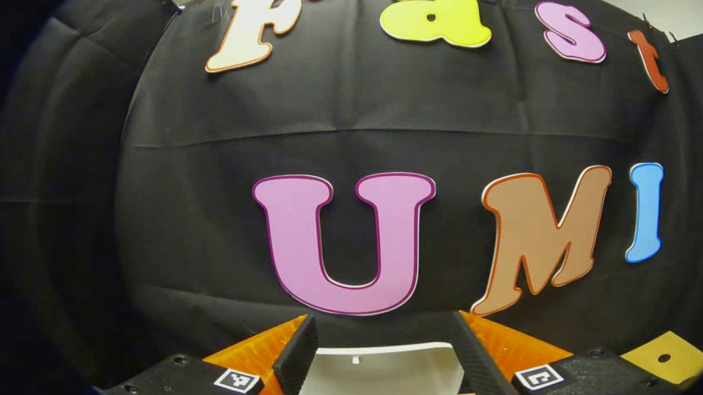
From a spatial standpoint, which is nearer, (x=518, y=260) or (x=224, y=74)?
(x=518, y=260)

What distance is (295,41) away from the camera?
1.424ft

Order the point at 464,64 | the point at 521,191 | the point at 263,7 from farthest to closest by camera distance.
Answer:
the point at 263,7
the point at 464,64
the point at 521,191

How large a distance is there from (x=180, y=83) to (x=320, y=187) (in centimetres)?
46.1

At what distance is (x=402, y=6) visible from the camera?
1.310 feet

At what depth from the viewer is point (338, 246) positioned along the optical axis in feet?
1.432

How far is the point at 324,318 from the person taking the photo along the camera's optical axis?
0.456 meters

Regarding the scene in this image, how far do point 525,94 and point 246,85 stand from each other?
1.737 ft

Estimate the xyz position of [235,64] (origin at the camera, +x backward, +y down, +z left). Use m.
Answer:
(-0.452, -0.307, 0.254)

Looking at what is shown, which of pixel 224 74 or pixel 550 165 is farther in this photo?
pixel 224 74

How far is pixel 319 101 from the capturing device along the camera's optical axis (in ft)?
1.390

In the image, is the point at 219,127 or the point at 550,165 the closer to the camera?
the point at 550,165

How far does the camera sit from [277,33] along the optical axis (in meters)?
0.441

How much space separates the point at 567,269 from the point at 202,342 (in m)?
0.837

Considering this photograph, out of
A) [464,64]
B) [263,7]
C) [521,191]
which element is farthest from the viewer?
[263,7]

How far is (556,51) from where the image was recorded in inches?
13.46

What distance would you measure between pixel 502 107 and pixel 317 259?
44.0cm

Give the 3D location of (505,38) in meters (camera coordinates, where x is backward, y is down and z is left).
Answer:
(-0.369, -0.359, -0.293)

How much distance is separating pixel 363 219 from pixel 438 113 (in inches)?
9.07

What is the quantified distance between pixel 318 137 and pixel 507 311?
50.6 cm

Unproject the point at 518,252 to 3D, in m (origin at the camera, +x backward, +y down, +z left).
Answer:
(-0.368, 0.108, -0.272)

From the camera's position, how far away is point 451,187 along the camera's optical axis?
0.392 m

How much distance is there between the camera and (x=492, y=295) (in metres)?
0.392
